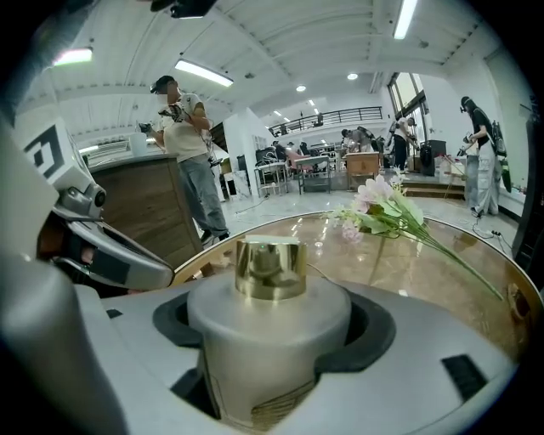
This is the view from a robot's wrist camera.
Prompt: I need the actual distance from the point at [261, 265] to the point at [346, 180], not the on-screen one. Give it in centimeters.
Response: 302.7 centimeters

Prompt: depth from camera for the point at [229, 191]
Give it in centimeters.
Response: 346.4 centimeters

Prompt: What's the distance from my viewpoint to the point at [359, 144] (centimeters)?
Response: 255.8 centimeters

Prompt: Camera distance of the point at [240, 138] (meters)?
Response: 3.527 meters

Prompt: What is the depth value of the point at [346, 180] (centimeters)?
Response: 249.1 centimeters

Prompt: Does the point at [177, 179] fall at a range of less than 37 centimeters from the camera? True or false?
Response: false

